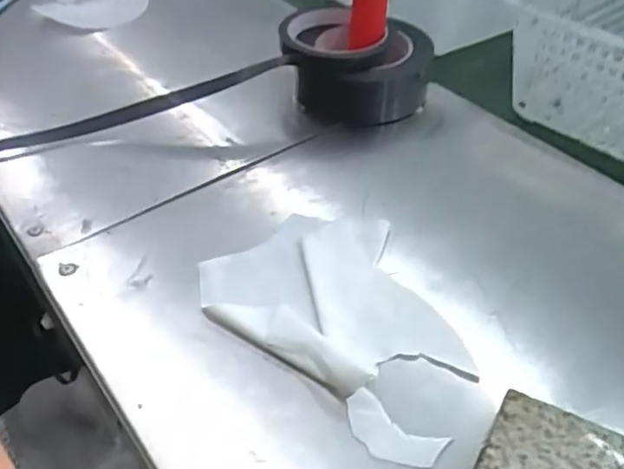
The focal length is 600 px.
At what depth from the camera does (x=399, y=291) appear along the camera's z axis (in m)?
0.394

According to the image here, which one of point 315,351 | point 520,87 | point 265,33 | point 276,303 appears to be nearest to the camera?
point 315,351

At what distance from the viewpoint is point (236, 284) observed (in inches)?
15.71

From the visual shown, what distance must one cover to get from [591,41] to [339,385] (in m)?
0.361

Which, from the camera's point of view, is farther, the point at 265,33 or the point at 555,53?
the point at 265,33

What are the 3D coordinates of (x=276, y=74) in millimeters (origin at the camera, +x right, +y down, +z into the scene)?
(-31, -140, 533)

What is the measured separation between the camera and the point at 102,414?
3.409 ft

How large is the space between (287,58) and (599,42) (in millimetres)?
254

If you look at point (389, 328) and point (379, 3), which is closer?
point (389, 328)

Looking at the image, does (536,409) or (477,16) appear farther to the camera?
(477,16)

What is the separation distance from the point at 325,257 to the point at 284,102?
8.03 inches

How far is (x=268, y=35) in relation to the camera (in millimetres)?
795

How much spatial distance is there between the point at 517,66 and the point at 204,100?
299 mm

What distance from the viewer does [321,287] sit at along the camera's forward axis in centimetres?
39.3

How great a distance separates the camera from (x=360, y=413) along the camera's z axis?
12.94 inches

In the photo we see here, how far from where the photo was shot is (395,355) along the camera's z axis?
358 mm

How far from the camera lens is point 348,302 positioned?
1.262 ft

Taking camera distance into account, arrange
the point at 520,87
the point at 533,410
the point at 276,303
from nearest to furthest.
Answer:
1. the point at 533,410
2. the point at 276,303
3. the point at 520,87

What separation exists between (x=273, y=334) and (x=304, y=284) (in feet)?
0.160

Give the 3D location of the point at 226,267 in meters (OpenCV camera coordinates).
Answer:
(-0.058, 0.023, 0.406)

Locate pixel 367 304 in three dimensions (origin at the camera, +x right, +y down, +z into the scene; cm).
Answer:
(3.5, 4.5, 38.4)

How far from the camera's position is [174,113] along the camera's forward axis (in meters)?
0.531

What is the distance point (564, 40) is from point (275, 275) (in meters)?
0.334
